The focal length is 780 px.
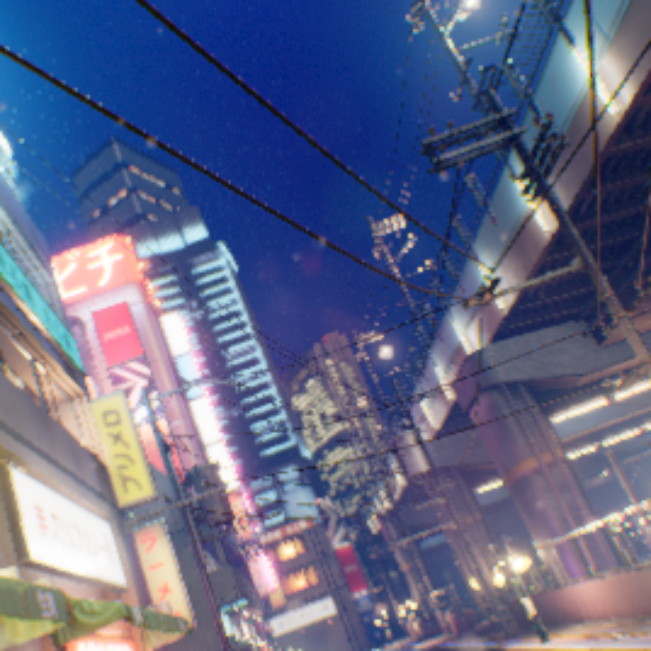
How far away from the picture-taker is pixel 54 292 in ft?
57.3

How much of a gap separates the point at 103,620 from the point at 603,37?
14.4 m

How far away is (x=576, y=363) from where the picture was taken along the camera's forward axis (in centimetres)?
2853

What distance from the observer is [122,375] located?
50815 mm

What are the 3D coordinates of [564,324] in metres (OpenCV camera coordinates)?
(8.33, 0.06, 29.09)

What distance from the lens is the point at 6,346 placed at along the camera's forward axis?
13220mm

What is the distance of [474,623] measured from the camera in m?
38.0

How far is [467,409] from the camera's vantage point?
31004 mm

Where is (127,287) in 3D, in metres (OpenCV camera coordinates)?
(-14.39, -2.57, 54.32)

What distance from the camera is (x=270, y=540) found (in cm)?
7224

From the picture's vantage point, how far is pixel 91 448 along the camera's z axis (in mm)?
16089

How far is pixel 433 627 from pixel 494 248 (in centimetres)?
3116

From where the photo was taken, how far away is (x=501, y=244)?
24620mm

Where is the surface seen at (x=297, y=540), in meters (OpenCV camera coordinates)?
(-3.04, 20.56, 73.04)
